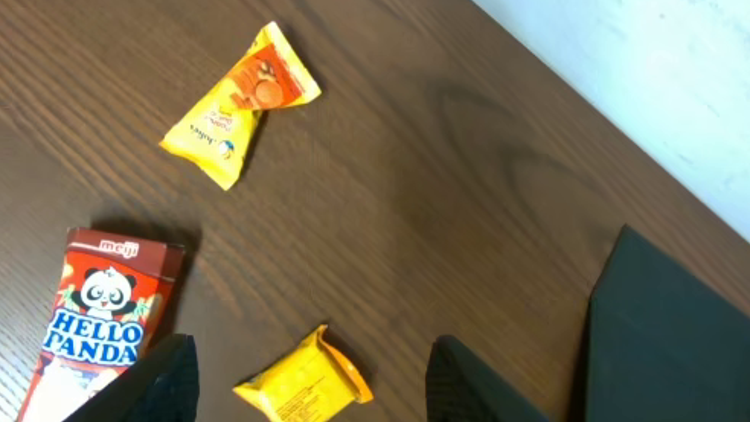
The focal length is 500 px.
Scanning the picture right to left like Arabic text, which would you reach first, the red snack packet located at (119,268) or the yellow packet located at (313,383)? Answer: The yellow packet.
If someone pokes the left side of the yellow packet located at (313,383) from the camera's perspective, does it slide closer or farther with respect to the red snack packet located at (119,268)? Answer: Farther.
